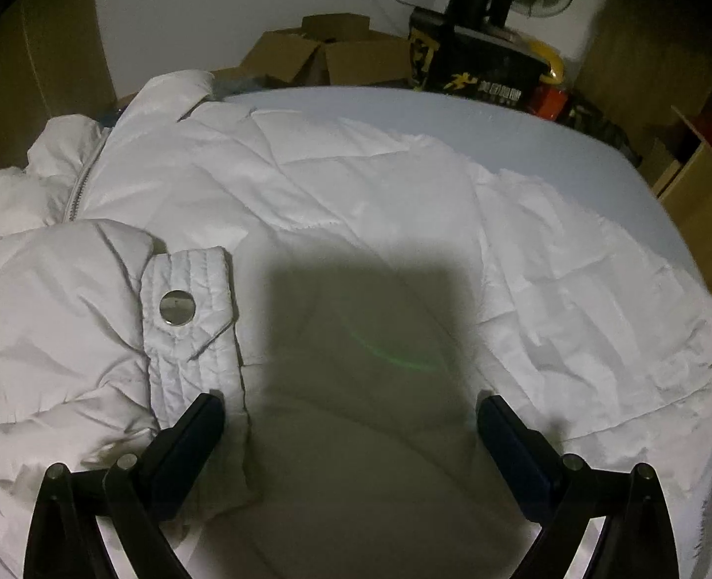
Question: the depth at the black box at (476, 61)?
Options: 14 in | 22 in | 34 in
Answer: 34 in

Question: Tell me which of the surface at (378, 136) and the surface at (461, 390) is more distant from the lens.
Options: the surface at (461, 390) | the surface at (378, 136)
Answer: the surface at (378, 136)

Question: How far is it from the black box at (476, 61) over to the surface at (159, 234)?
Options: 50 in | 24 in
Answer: 50 in

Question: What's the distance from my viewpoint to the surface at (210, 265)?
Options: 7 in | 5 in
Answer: 5 in

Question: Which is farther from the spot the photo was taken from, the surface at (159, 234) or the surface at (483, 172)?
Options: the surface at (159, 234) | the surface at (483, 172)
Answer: the surface at (483, 172)

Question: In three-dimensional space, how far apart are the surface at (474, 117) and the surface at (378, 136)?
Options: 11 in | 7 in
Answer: 7 in

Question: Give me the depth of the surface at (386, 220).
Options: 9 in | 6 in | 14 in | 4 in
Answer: 6 in

